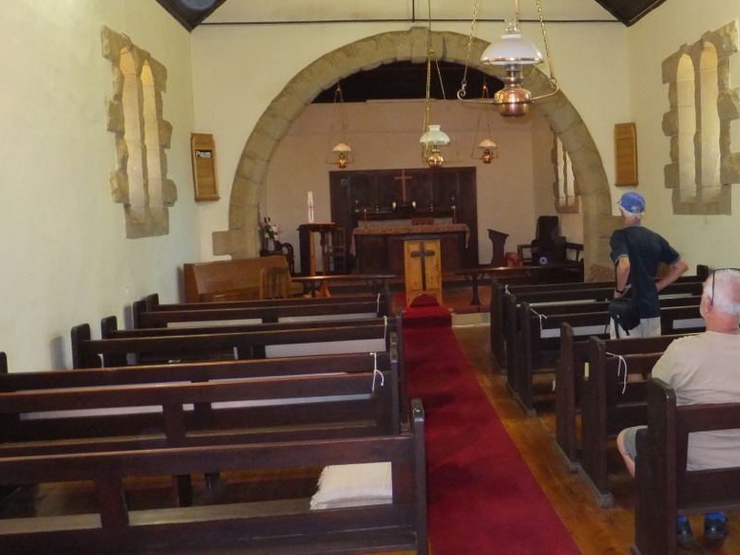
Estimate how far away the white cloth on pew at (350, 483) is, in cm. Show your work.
Edges: (311, 498), (392, 492)
Real size ≈ 28.3 cm
Size in pixels = sqrt((392 - 311)^2 + (498 - 492)^2) = 81 px
Focal length ≈ 700 px
Depth = focal length * real size / size in pixels = 700 * 28.3 / 81 = 244.6 cm
